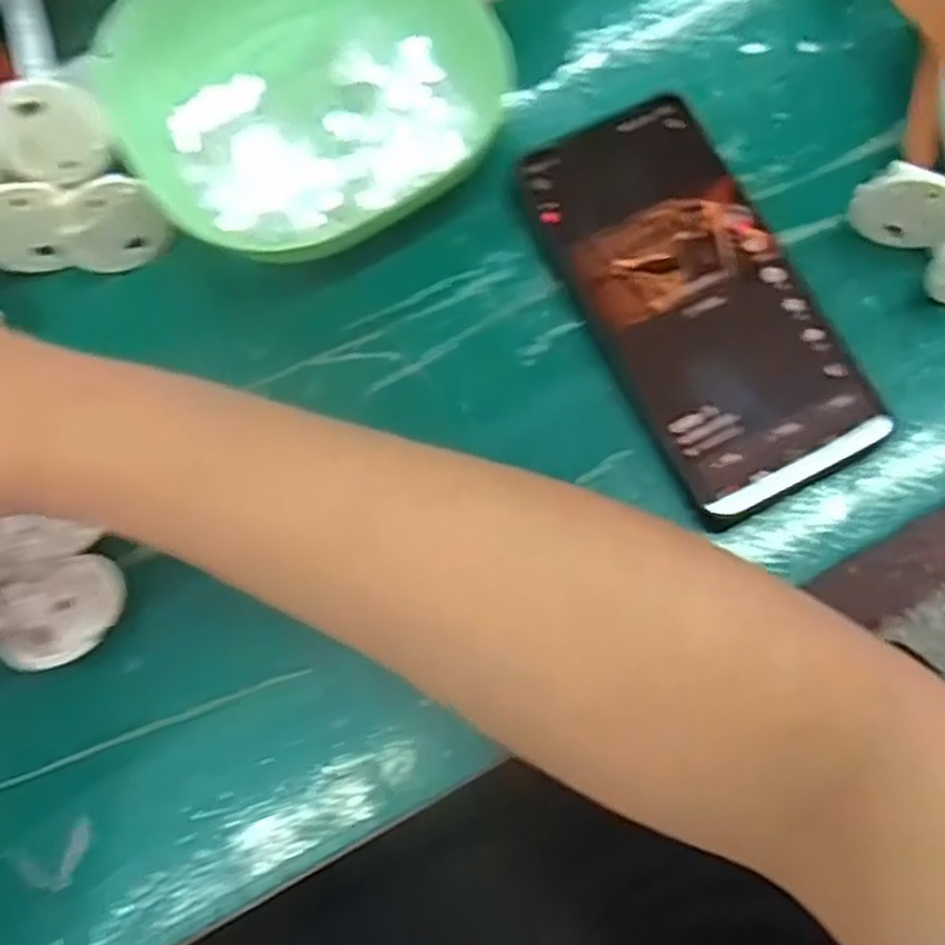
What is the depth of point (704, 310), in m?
0.309
